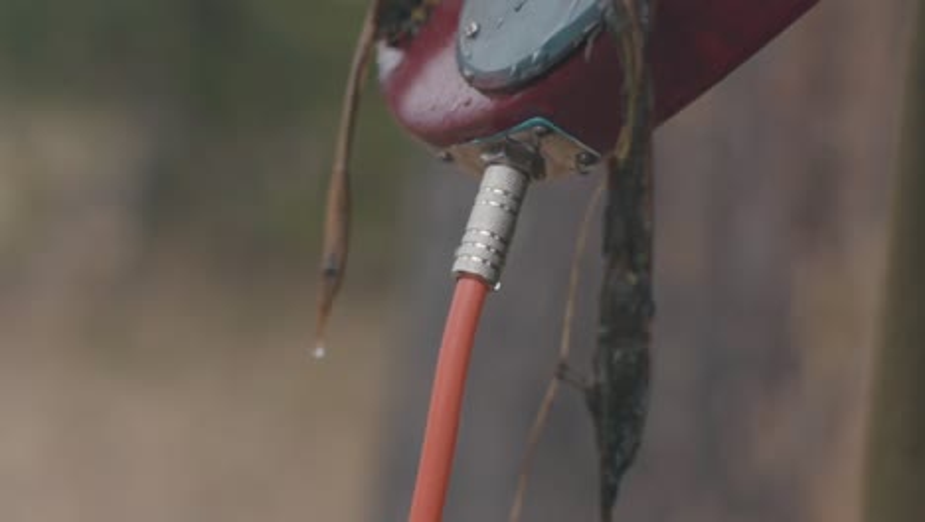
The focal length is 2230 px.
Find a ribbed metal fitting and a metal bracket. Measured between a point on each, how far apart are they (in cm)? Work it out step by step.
Ribbed metal fitting: pixel (491, 224), depth ≈ 77.2 cm
Metal bracket: pixel (534, 147), depth ≈ 78.7 cm
Offset across the image ≈ 3.2 cm
Depth offset = 78.7 - 77.2 = 1.5 cm
Straight-line distance = √(offset across the image² + depth offset²) = √(3.2² + 1.5²) = 3.5 cm
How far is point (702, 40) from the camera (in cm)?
77.9
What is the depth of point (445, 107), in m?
0.81
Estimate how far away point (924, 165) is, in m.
0.89
